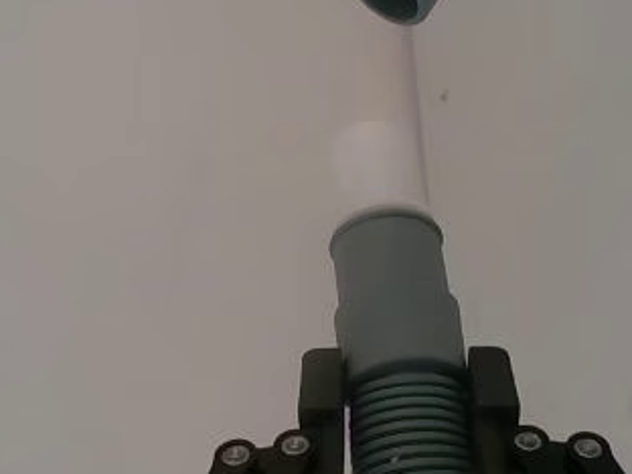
The distance between the lens and point x=15, y=298 is 31.5 cm.
The distance from the camera to point x=67, y=329 is 31.0 cm.
Point x=598, y=173 is at a depth of 29.0 cm.
The camera's distance to point x=82, y=124 comes out to 32.1 cm.
